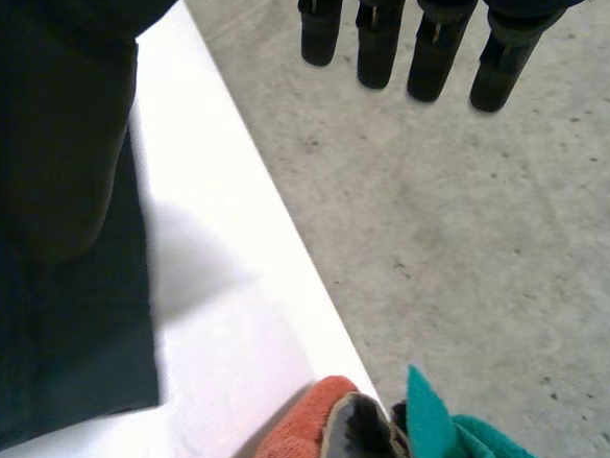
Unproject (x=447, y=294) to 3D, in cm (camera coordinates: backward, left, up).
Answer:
(-54.1, -18.8, -8.6)

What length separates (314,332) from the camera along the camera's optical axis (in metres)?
0.463

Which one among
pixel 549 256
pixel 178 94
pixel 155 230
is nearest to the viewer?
pixel 155 230

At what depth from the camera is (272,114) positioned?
578 mm

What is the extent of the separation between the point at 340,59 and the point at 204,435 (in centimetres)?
47.5

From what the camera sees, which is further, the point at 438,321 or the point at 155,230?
the point at 438,321

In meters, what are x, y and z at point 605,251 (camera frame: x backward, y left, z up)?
(-0.488, -0.358, -0.027)

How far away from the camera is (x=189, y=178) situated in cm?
35.5

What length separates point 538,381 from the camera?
0.522 metres

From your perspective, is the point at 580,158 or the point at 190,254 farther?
the point at 580,158

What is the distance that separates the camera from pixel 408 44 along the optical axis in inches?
20.50

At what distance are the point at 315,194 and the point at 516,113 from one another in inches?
10.67

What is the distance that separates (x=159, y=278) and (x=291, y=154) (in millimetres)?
352

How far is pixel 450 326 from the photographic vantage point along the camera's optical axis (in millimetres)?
544

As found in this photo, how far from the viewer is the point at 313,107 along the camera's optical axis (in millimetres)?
562

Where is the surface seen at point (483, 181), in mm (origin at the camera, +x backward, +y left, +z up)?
(-515, -224, 60)

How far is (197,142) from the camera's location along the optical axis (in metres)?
0.405

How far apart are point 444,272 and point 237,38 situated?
0.433 m

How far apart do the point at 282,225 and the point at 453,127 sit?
249mm

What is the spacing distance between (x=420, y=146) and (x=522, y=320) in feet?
0.842

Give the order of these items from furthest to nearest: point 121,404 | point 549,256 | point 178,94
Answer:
point 549,256, point 178,94, point 121,404

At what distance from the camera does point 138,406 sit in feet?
0.650

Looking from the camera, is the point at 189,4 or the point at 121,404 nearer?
the point at 121,404
